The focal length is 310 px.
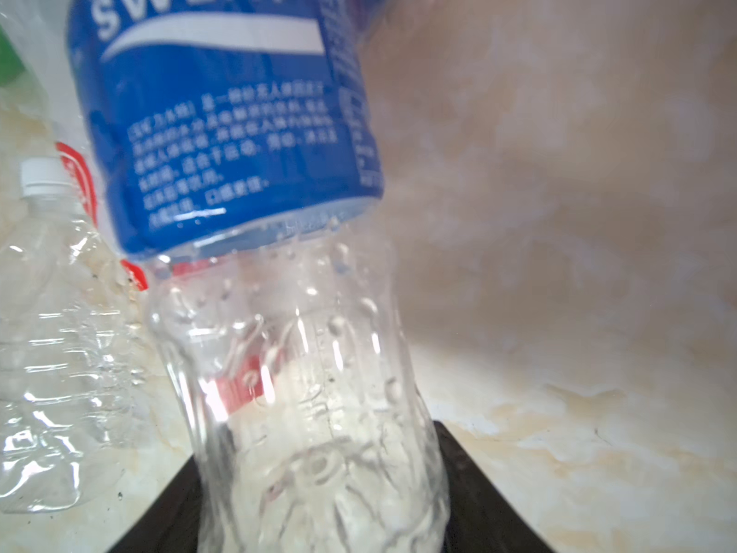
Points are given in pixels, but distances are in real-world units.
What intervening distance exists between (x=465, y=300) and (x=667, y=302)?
75mm

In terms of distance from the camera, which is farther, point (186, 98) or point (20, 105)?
point (20, 105)

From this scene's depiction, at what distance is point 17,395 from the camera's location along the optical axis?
130 millimetres

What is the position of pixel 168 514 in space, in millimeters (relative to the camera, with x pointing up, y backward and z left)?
(-45, -60, 41)

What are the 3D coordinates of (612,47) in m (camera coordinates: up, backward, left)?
(0.085, -0.133, -0.095)

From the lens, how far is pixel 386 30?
5.43 inches

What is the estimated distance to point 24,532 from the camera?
18.7 cm

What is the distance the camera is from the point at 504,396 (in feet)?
0.490

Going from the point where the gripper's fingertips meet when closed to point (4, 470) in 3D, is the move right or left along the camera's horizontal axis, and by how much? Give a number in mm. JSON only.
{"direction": "left", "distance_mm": 160}

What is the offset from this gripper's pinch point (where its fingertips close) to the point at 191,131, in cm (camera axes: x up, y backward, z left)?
(6.8, 5.0, 1.4)

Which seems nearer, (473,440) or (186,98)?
(186,98)

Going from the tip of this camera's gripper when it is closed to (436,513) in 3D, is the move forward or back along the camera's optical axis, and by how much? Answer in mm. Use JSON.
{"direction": "back", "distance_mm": 30}

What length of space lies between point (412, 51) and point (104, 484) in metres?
0.284

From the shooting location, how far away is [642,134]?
13.5cm

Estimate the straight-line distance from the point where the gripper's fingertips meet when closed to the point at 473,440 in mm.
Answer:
87

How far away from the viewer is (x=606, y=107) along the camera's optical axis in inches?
5.32

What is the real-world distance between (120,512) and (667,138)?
32.7 centimetres

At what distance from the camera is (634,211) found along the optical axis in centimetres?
13.8

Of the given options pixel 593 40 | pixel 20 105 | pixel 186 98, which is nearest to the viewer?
pixel 186 98

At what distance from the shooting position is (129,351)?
0.543 ft

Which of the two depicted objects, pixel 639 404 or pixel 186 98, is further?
pixel 639 404

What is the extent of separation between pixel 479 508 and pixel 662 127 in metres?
0.149

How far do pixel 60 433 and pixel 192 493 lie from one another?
13.6cm

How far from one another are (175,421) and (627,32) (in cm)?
27.1

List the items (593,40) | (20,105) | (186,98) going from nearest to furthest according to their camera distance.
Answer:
1. (186,98)
2. (593,40)
3. (20,105)

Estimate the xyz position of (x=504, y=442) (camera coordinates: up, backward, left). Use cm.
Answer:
(-6.9, -15.1, -5.9)

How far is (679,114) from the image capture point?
5.26 inches
